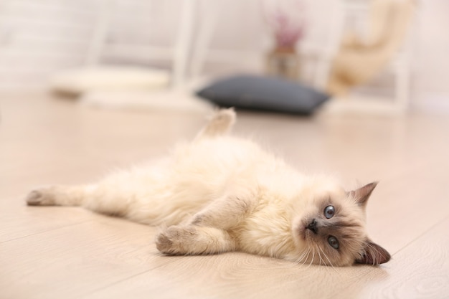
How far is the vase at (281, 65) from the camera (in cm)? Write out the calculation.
Edges: (266, 62), (300, 62)
Real span ≈ 29.0 cm
Span in the image = 300 - 266 = 34 px
Focal length ≈ 560 px
Depth = focal length * real span / span in the image = 560 * 29.0 / 34 = 477.6 cm
